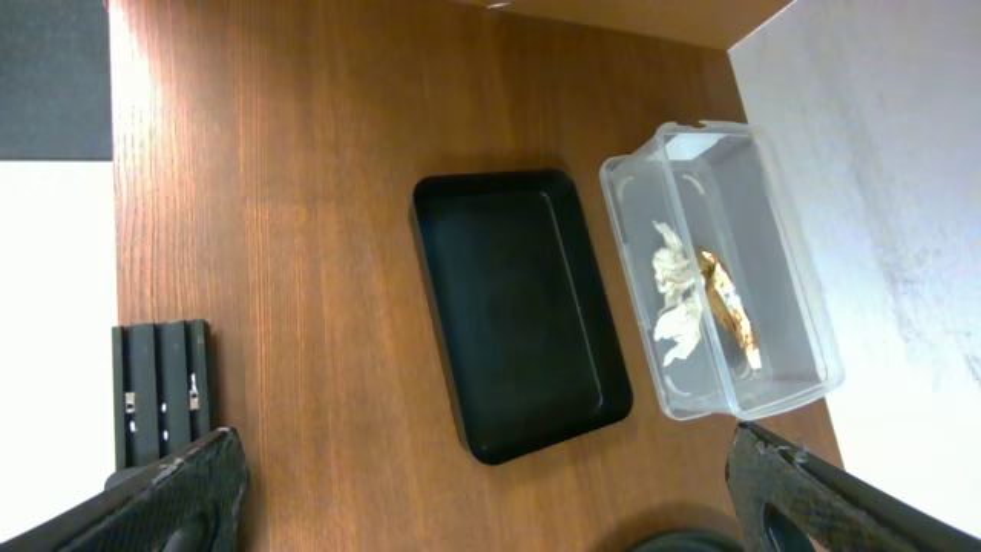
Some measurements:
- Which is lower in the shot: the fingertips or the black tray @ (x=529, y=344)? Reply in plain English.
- The fingertips are lower in the shot.
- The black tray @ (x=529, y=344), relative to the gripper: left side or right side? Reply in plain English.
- I'm going with right.
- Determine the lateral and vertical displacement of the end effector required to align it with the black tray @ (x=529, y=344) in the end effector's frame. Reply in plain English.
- Move the gripper 3.8cm to the right and 21.4cm down.
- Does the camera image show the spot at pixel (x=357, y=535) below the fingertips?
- Yes.
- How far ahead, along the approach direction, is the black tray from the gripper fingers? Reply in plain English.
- Estimated 35.8cm.
